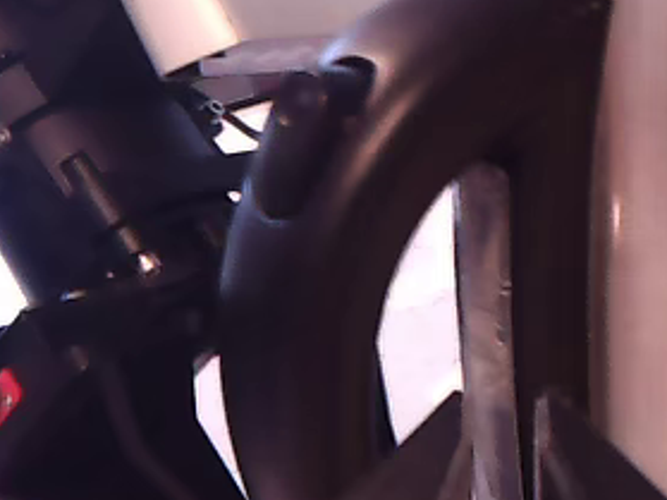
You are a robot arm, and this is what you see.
Q1. Distance from point <278, 44> to point <34, 118>, in m? Digits only.
A1. 0.059

Q2. how far apart point <32, 84> and point <445, 367>
Answer in m. Digits only.
A2. 0.249

Q3. I need to know: is point <32, 84> over 0.5 m from the camera? (Y/N)
A3. N

Q4. Identify the one closer to the camera: point <278, 44> or point <445, 367>.
A4. point <278, 44>

Q5. Point <213, 22> is how far from the camera, in m? Digits only.
A5. 0.246

Q6. How far is point <190, 455> from me, looking through this camera, in m? Digits only.
A6. 0.249

Q7. Distance of point <34, 118> from the lens, in m? Digits only.
A7. 0.264

